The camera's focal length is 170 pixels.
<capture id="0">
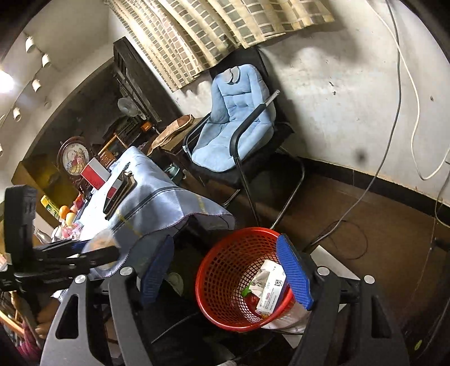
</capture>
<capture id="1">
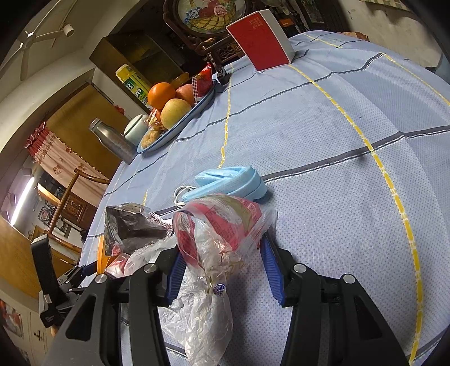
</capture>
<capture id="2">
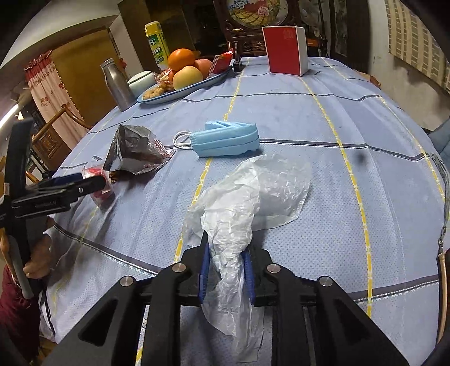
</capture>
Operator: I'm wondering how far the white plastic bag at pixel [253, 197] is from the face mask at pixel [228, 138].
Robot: Estimated: 8.1 cm.
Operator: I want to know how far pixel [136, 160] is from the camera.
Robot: 18.1 cm or so.
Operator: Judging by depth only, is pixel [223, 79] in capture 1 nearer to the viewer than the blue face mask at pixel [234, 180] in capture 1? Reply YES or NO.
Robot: NO
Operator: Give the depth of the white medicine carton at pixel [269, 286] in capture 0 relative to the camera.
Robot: Close to 27.4 cm.
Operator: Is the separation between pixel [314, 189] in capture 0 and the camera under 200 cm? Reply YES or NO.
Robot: YES
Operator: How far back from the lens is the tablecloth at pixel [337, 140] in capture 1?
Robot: Its depth is about 12.2 cm.
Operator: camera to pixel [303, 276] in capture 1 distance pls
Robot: 6.8 cm, roughly.
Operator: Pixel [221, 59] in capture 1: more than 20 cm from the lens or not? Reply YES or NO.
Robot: YES
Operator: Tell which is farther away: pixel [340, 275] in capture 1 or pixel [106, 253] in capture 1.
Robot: Probably pixel [106, 253] in capture 1.
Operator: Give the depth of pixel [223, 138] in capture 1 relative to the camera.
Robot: The depth is 22.7 cm.
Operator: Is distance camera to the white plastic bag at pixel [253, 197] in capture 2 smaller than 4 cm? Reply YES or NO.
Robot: NO
